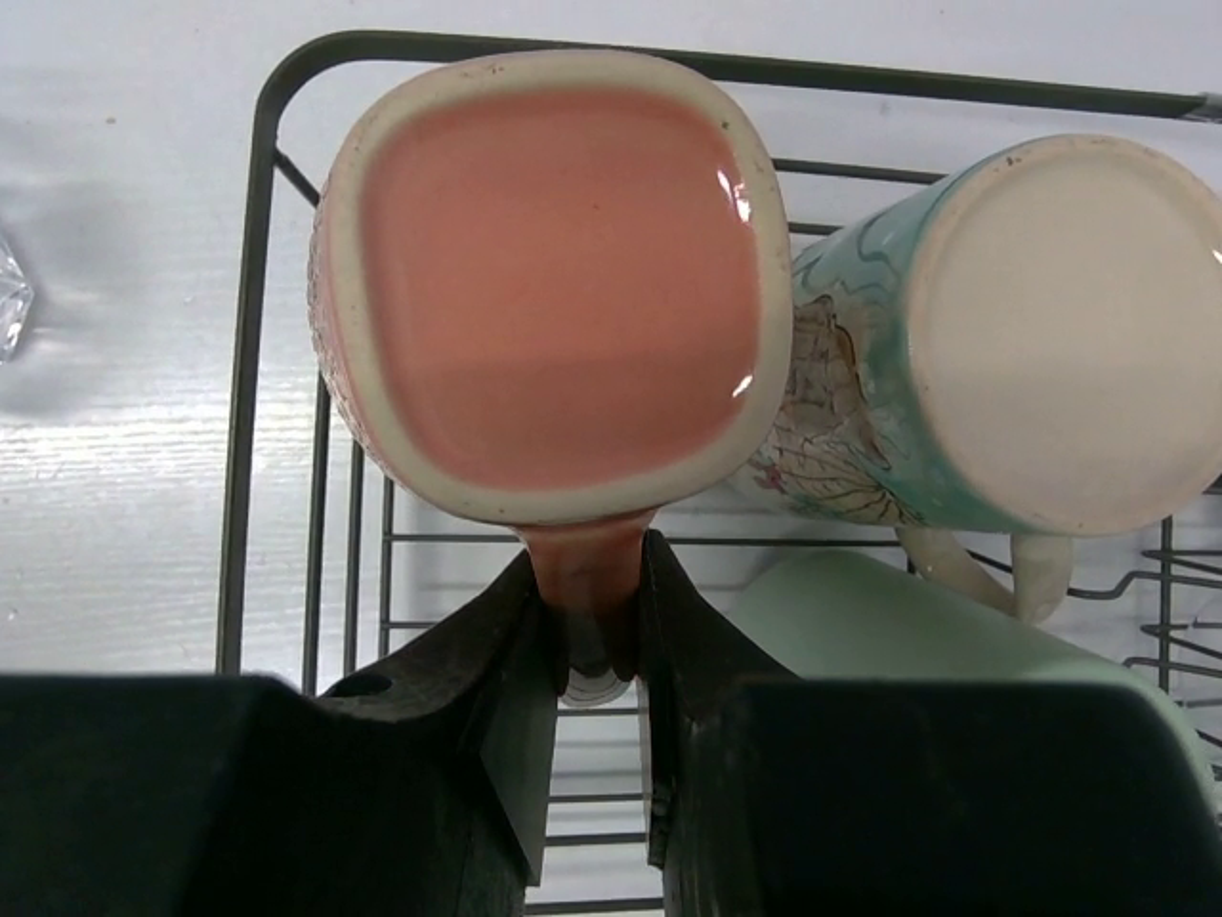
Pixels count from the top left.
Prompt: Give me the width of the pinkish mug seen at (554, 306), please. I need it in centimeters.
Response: 6.0 cm

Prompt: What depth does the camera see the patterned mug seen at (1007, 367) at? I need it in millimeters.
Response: 134 mm

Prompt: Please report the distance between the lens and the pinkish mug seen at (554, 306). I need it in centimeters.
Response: 9.3 cm

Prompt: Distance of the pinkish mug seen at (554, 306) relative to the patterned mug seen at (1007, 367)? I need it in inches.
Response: 3.5 in

